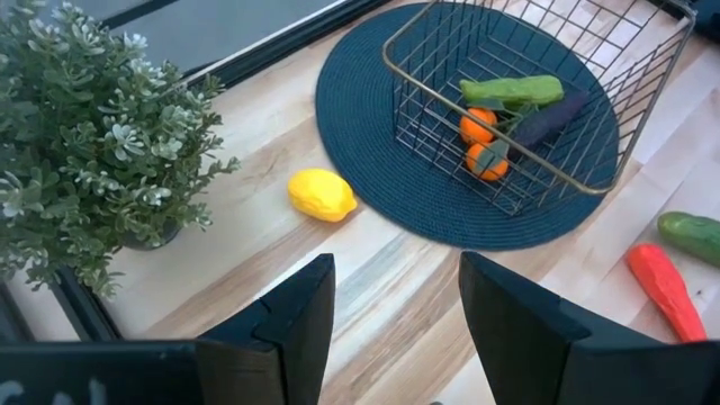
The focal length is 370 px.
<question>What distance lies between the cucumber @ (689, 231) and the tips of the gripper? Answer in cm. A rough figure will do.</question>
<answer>41</answer>
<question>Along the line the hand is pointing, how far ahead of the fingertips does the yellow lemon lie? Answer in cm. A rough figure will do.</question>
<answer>23</answer>
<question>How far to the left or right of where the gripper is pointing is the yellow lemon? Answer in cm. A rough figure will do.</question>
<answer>left 5</answer>
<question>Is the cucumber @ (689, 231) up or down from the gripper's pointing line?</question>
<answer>down</answer>
